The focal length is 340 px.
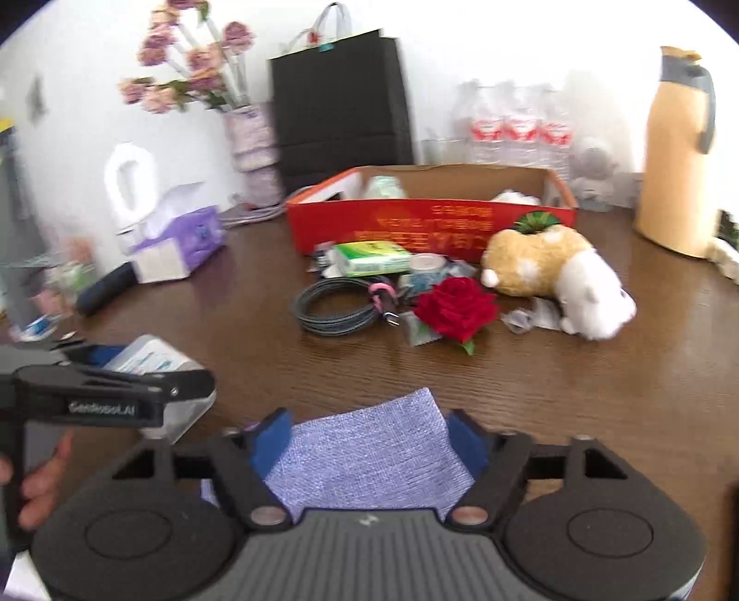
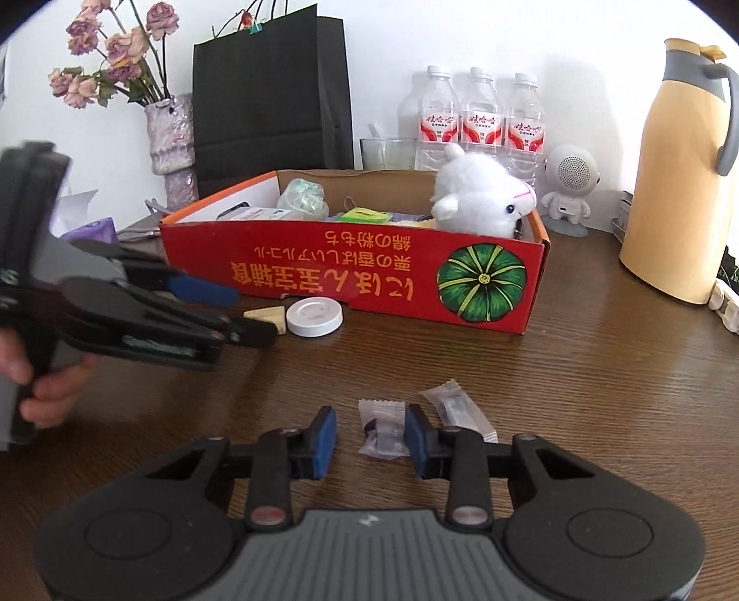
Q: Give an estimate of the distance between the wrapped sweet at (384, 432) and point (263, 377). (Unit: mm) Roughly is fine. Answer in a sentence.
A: The 3D distance between the wrapped sweet at (384, 432) and point (263, 377) comes to 88 millimetres.
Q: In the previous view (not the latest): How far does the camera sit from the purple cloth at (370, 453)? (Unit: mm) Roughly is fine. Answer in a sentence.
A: Looking through the camera, the purple cloth at (370, 453) is about 185 millimetres away.
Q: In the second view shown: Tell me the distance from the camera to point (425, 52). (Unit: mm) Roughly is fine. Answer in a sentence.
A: The picture puts point (425, 52) at a depth of 393 millimetres.
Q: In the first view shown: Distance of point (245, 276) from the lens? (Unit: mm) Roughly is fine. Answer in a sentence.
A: The camera depth at point (245, 276) is 416 millimetres.
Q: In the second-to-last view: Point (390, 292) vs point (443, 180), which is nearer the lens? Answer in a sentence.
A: Of point (390, 292) and point (443, 180), the shallower in depth is point (390, 292).
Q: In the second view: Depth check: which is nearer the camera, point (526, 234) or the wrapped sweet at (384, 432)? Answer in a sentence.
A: Out of point (526, 234) and the wrapped sweet at (384, 432), closest to the camera is the wrapped sweet at (384, 432).
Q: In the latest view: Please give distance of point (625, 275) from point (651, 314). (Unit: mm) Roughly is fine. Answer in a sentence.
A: The real-world distance between point (625, 275) and point (651, 314) is approximately 85 millimetres.
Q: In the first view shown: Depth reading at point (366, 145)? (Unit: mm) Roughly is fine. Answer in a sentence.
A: From where the picture was taken, point (366, 145) is about 548 millimetres away.
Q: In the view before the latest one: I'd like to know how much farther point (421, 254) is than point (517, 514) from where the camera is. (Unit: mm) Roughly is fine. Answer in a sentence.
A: Depth-wise, point (421, 254) exceeds point (517, 514) by 314 millimetres.
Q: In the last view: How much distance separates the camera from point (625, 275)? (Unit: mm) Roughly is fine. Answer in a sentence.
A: Looking through the camera, point (625, 275) is about 319 millimetres away.
